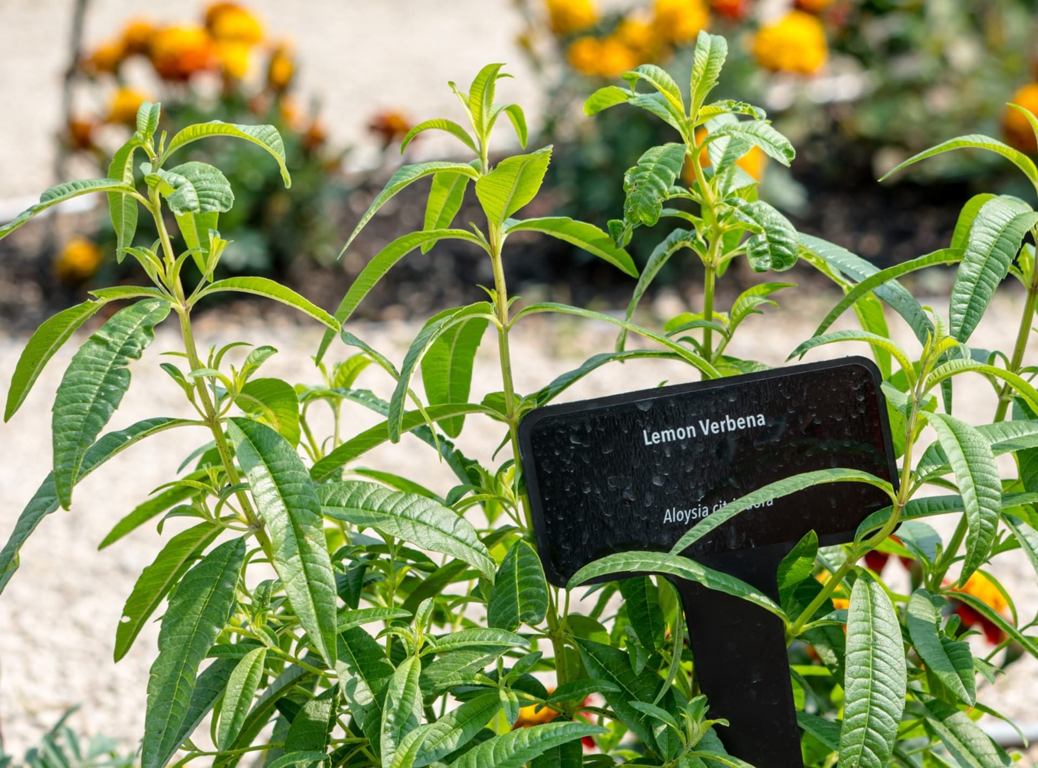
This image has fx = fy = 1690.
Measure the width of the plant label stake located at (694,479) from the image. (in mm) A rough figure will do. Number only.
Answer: 117
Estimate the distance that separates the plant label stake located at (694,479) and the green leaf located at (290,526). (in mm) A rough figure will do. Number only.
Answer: 127
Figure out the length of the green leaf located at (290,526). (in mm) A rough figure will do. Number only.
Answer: 67
